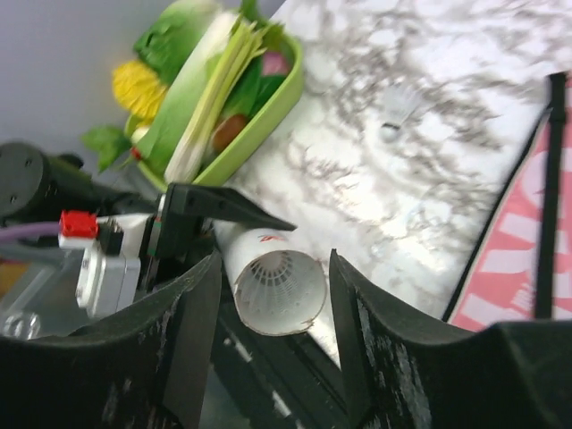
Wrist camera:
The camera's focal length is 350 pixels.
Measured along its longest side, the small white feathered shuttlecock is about 0.08 meters.
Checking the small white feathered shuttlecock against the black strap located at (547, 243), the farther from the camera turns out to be the small white feathered shuttlecock.
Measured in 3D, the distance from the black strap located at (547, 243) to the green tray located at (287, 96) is 0.44 meters.
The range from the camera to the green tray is 0.60 meters.
